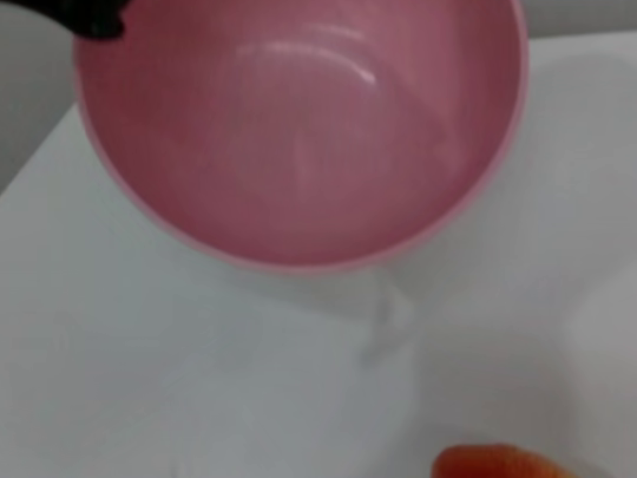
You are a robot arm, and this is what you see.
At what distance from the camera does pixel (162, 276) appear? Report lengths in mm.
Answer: 445 mm
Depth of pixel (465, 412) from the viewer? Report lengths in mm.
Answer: 284 mm
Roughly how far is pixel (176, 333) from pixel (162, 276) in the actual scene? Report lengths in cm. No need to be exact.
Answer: 5 cm
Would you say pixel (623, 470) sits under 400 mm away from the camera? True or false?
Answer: true
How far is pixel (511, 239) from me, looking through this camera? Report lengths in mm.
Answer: 321 mm
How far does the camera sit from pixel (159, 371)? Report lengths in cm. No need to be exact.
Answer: 39 cm
